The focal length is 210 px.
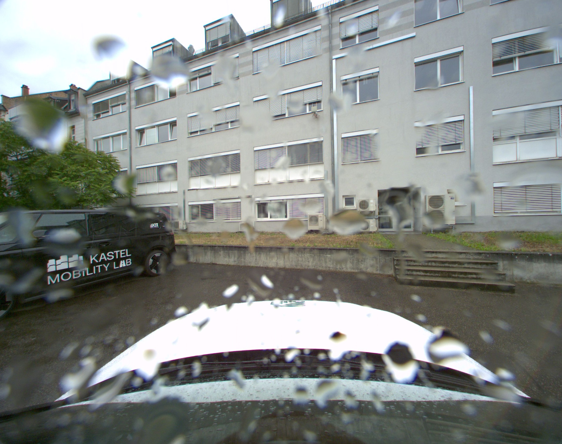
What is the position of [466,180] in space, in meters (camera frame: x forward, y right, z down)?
(9.41, 8.11, -1.77)

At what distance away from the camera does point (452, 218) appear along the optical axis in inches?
359

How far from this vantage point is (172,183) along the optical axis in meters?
15.5

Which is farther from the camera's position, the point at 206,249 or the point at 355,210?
the point at 355,210

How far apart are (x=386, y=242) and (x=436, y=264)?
4.90 ft

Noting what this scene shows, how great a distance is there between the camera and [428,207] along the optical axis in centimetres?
940

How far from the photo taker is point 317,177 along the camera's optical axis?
38.8 feet

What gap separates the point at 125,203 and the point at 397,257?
773 inches

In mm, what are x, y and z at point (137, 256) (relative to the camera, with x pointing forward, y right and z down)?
(5412, -3799, 915)

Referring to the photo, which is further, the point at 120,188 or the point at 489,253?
the point at 120,188

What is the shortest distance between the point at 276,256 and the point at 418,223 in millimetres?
8154

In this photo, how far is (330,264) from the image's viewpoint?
605 centimetres

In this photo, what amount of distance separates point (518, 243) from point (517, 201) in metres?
4.79

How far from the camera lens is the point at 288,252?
6495 mm

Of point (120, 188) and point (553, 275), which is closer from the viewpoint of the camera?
point (553, 275)

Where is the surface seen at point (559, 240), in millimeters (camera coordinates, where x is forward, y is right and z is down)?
(5812, 7581, 554)

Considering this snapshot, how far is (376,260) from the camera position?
222 inches

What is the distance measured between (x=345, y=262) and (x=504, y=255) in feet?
11.4

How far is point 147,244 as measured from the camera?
582cm

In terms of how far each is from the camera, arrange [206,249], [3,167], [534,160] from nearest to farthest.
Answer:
[206,249] < [534,160] < [3,167]

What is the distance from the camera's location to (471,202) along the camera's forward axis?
9.32 meters

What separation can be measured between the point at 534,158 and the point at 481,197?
2.40 meters

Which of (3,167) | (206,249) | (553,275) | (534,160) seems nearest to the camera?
(553,275)
